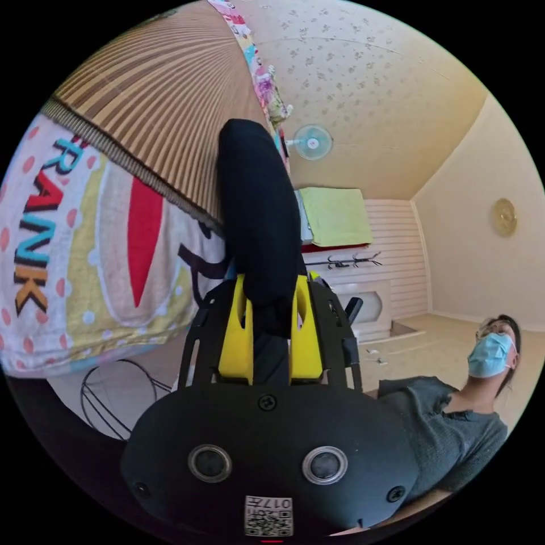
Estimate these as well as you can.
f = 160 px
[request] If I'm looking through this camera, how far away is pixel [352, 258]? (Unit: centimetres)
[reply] I'd estimate 218.3 centimetres.
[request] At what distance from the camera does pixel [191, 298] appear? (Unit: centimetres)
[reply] Somewhere near 11.8 centimetres.
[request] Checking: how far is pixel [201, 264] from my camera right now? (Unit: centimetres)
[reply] Close to 12.7 centimetres.
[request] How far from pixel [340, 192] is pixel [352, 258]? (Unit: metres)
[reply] approx 0.973 metres
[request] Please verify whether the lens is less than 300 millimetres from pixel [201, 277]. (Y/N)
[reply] Y
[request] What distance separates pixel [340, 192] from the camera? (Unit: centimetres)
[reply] Maybe 201.4 centimetres.
